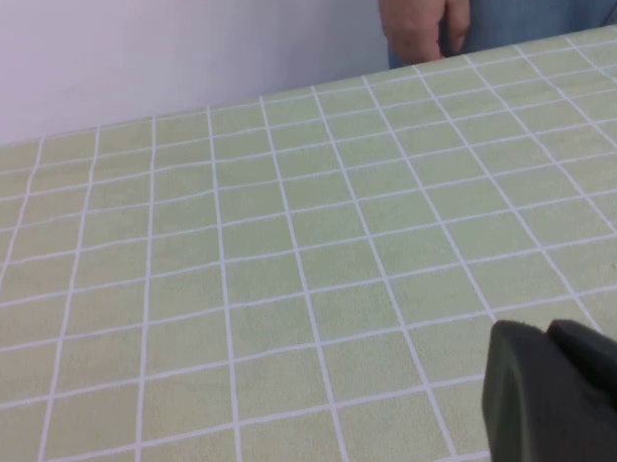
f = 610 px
The estimated depth of the spot at pixel [316, 286] from the camera is 38.6 centimeters.
The distance between the lens and the spot at pixel [393, 401] is 31.8 centimeters.
The spot at pixel [425, 192] lies at roughly 44.3 centimeters from the camera.
Relative to the camera, the spot at pixel [229, 432] sits at a depth of 31.6 centimeters.
The spot at pixel [326, 360] has a depth from the camera of 34.2 centimeters.
The spot at pixel [229, 432] lies at a distance from the spot at pixel [316, 286] of about 10.8 centimeters.
Looking through the camera, the spot at pixel [260, 33] is about 73.1 centimeters away.
Along the camera's viewing axis, the spot at pixel [332, 194] is 45.6 centimeters out.
